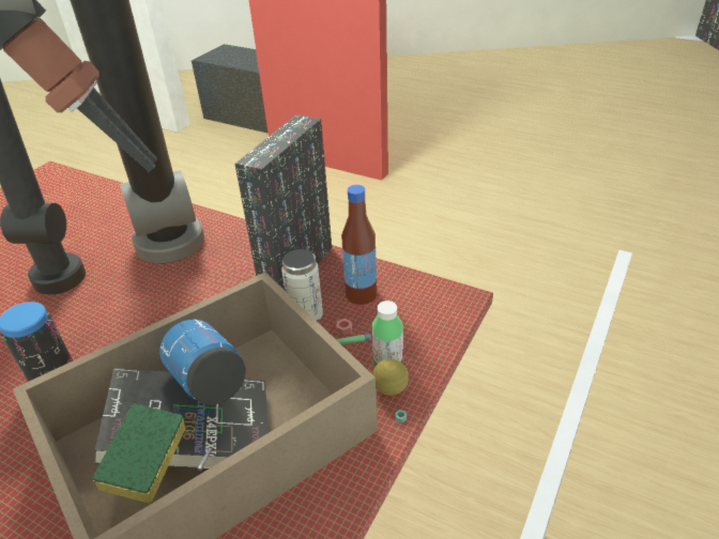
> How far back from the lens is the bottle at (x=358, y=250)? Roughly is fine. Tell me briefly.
Estimated at 105 centimeters.
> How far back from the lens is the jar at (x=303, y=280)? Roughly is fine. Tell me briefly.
Estimated at 102 centimeters.
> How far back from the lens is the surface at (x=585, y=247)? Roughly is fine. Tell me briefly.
Estimated at 247 centimeters.
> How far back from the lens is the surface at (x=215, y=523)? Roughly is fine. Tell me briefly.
Estimated at 77 centimeters.
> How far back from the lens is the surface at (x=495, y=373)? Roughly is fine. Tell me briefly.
Estimated at 196 centimeters.
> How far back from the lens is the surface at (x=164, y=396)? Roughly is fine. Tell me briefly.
Estimated at 87 centimeters.
